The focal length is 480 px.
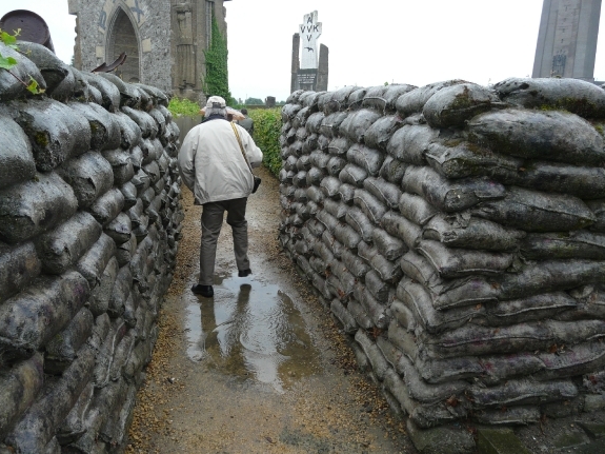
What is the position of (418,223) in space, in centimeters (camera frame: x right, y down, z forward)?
(66, -2, 275)

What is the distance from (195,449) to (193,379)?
0.75 m

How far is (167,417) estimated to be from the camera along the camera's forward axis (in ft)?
9.76

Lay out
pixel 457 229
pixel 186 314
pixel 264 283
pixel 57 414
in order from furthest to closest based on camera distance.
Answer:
1. pixel 264 283
2. pixel 186 314
3. pixel 457 229
4. pixel 57 414

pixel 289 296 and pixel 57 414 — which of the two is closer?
pixel 57 414

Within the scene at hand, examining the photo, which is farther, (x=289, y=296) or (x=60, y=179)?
(x=289, y=296)

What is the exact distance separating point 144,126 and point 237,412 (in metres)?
2.55

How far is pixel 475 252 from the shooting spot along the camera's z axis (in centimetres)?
247

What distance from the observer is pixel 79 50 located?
68.1 ft

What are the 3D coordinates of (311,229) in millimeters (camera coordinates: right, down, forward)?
(100, 22, 5052)

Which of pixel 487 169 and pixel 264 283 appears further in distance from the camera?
pixel 264 283

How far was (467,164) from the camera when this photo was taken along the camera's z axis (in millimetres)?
2411

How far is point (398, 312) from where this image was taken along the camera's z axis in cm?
290

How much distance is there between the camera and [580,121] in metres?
2.53

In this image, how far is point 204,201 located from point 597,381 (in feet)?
11.6

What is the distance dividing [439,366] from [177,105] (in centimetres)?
1244

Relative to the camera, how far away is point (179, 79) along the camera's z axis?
725 inches

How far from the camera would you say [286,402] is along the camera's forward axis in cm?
318

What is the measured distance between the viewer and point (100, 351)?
7.85ft

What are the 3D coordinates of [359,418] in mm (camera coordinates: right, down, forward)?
(355, 1196, 3016)

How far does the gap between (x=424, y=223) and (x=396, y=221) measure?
0.40 m

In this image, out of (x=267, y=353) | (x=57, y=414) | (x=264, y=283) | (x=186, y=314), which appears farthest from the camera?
(x=264, y=283)

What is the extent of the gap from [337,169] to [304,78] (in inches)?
365
